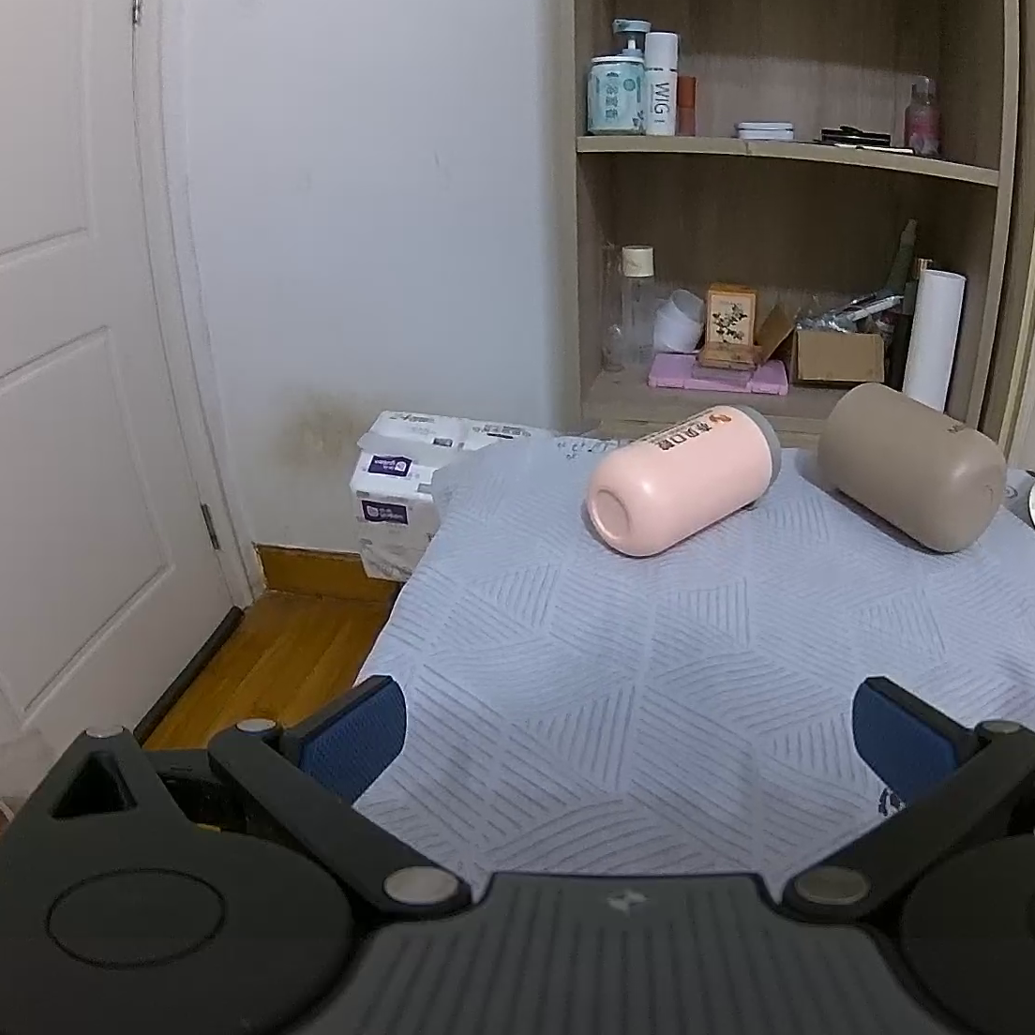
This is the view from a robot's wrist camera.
How much is the width of the pink cup located at column 688, row 476, in centimeters?
5.9
Which one is more distant from the lens: the cloth located at column 605, row 712 or the pink cup located at column 688, row 476?
pink cup
